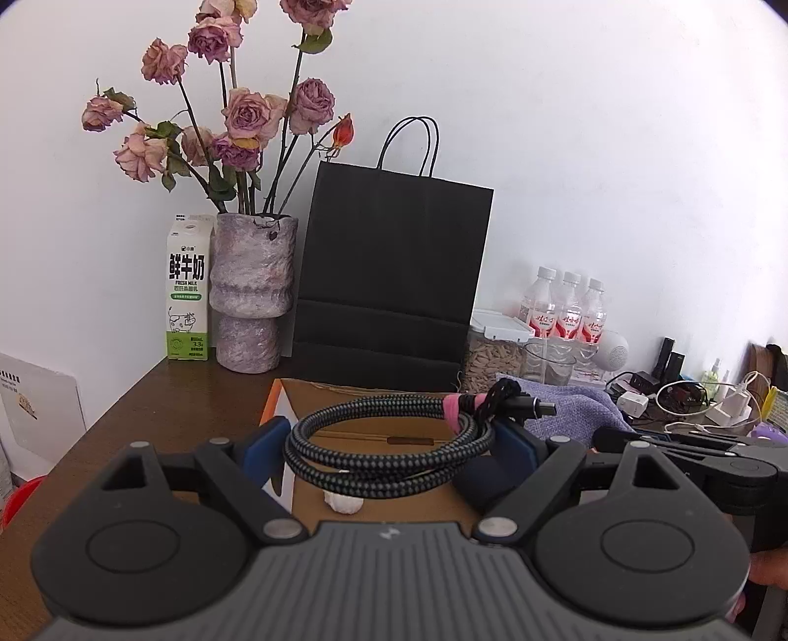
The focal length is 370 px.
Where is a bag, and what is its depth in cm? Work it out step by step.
Position in the image: (395, 245)
Opposite edges: (306, 237), (479, 266)
Size in pixels = √((479 − 306)² + (266 − 237)²) = 175 px
Physical size ≈ 25.0 cm
Depth = focal length × physical size ÷ size in pixels = 370 × 25.0 ÷ 175 = 52.9 cm
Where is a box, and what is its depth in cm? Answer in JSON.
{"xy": [294, 399], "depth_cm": 40.3}
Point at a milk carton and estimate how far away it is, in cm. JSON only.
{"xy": [190, 234], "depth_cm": 49.1}
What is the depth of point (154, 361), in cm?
64.1
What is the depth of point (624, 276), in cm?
66.6
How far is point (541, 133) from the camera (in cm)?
57.2
